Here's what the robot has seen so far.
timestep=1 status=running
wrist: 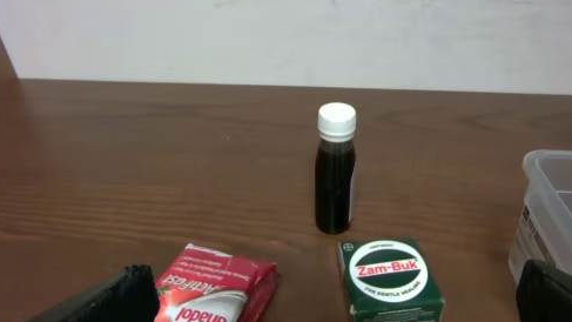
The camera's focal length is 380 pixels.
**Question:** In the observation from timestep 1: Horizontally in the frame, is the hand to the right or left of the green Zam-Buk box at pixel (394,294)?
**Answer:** Left

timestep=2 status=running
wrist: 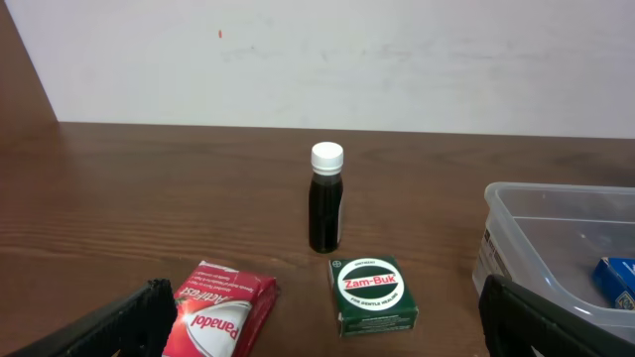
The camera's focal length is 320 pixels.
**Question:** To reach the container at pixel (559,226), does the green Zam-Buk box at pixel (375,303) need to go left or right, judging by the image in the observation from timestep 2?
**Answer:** Right

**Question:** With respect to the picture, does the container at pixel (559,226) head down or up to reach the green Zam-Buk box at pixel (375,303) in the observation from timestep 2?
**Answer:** Down

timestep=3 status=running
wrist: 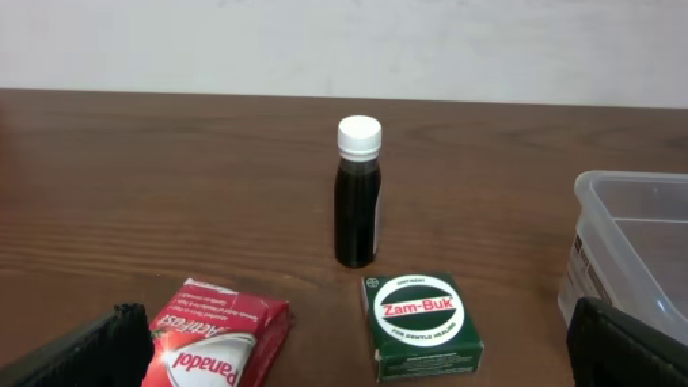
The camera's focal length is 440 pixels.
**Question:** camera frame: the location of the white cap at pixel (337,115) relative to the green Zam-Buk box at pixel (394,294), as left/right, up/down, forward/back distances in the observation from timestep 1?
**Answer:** Left by 3.8 cm, up by 12.4 cm, forward by 3.0 cm

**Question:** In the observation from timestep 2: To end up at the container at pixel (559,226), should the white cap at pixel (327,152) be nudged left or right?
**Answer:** Right

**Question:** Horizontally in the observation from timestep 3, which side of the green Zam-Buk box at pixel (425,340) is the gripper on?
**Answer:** Left

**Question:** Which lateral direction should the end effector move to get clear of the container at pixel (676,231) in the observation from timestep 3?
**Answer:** Left

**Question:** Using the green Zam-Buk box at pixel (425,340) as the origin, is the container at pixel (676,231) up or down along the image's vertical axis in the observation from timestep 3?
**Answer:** Up

